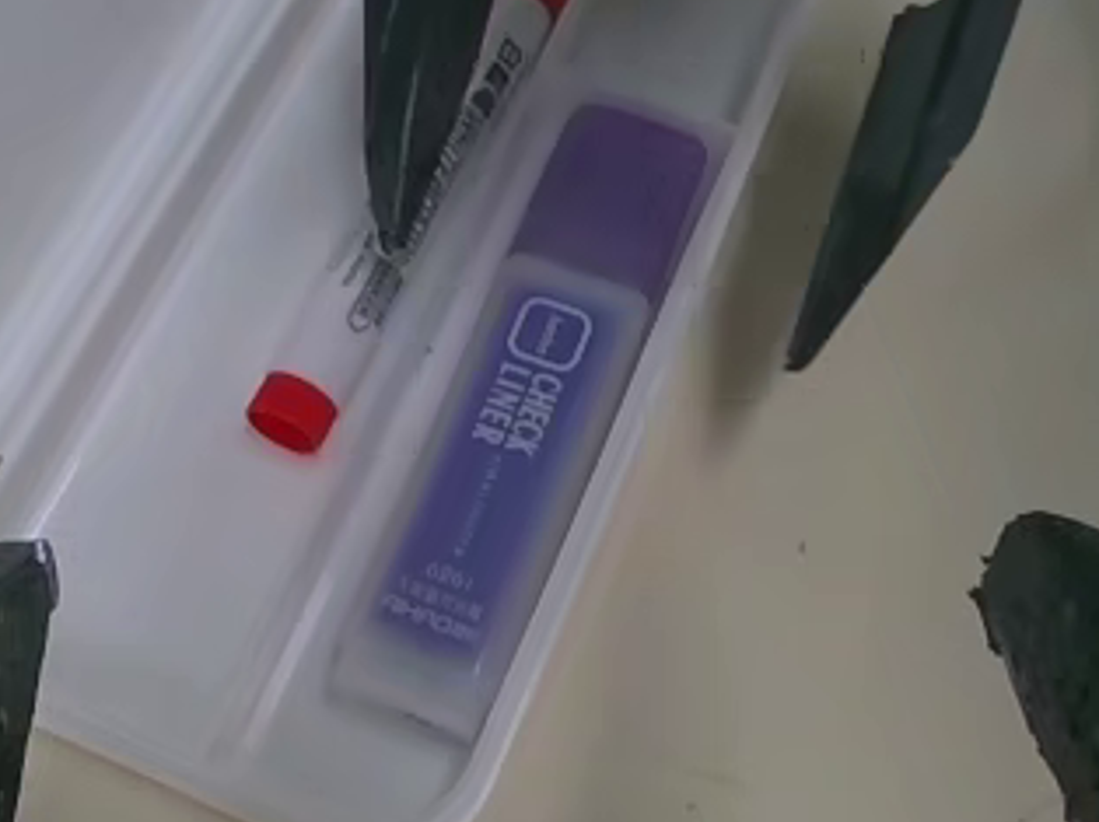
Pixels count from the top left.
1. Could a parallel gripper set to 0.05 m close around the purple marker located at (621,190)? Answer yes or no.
yes
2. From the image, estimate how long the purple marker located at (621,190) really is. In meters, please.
0.109 m
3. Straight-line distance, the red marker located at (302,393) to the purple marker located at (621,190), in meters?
0.062 m
